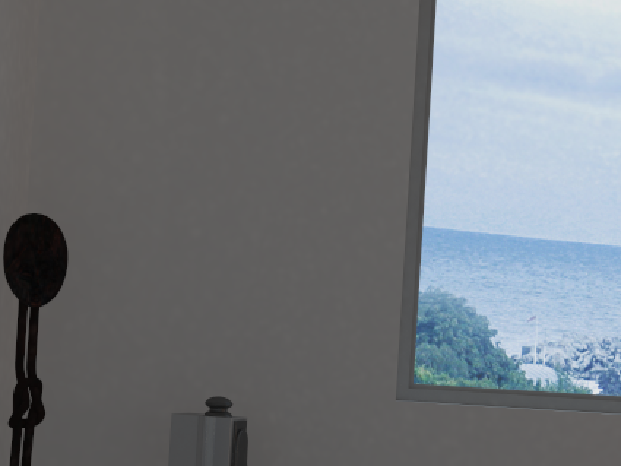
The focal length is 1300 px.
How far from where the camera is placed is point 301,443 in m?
5.01

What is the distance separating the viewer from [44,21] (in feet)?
17.1

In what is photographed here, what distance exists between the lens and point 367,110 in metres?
5.14

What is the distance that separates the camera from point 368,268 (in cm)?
507

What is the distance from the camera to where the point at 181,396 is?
505 cm

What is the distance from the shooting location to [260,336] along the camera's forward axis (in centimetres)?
506

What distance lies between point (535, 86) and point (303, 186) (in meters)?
1.02

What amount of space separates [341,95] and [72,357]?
4.84 feet

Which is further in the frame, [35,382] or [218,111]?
[218,111]

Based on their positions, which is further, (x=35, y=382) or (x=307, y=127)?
(x=307, y=127)

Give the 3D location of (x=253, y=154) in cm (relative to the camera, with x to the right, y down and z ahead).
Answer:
(-22, -31, 514)

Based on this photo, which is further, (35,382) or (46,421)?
(46,421)

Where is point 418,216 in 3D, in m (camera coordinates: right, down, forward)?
(0.43, -0.06, 5.20)

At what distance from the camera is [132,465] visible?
5.03 metres

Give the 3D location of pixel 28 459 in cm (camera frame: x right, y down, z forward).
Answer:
(-97, 78, 440)

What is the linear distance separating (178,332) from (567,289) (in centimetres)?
155

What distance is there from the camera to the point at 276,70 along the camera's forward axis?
517 cm

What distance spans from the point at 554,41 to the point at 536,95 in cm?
23

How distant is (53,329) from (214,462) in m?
0.96

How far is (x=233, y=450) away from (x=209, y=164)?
1.19 meters

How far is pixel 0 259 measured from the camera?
4804mm
